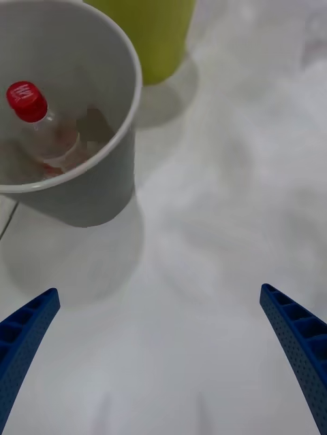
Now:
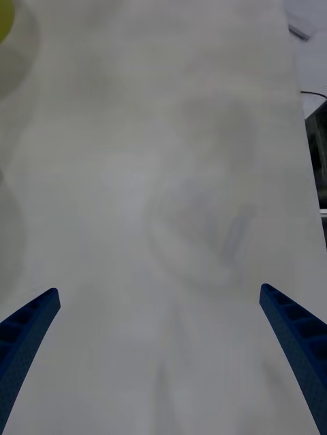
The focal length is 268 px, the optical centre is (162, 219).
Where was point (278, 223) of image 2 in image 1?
out of view
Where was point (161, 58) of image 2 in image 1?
[290, 150]
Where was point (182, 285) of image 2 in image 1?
[256, 341]
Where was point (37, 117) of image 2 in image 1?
[178, 157]
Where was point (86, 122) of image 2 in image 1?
[217, 178]
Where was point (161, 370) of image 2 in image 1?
[220, 404]
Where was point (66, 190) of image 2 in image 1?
[185, 227]
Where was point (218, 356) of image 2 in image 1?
[268, 409]
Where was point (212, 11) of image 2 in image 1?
out of view
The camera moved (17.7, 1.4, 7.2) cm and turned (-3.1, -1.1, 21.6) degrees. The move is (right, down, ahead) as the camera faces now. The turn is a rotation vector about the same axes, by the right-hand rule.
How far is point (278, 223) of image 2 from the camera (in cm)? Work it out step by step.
Same point in image 1: out of view, so can't triangulate
Estimated depth ≈ 33.5 cm
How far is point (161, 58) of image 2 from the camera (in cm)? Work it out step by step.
Same point in image 1: (290, 150)
Lens distortion: small
With the camera's turn undone = (290, 150) rotated by (3.1, 1.1, -21.6) degrees = (261, 89)
Parallax in x = 261 − 161 = 100 px
Pixels from centre = 261 − 162 = 99 px
Depth = (focal length × move right − pixels from centre × move ahead) ÷ parallax = (268 × 17.7 − 99 × 7.2) ÷ 100 = (4743.6 − 712.8) ÷ 100 = 4030.8 ÷ 100 = 40.3 cm
